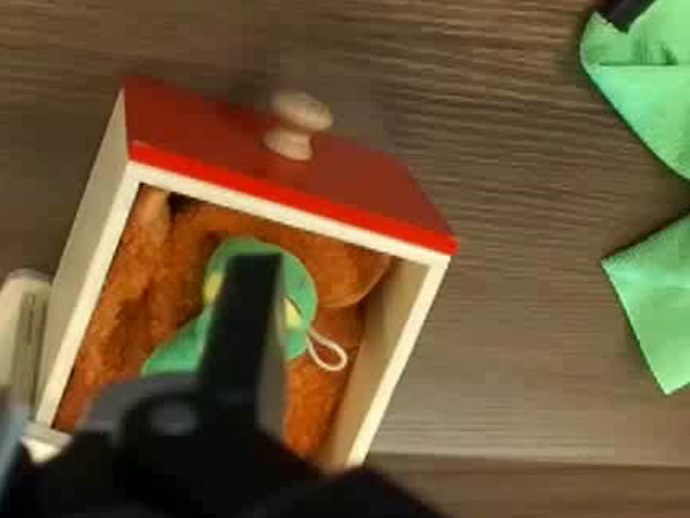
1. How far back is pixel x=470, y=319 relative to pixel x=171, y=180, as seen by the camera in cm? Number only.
14.6
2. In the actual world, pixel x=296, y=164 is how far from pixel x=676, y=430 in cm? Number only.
25.1
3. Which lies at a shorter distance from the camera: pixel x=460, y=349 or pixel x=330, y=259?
pixel x=330, y=259
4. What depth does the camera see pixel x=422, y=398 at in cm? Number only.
53.1
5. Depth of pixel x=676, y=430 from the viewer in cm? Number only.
55.7
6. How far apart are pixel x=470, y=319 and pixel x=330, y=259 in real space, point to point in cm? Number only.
10.3
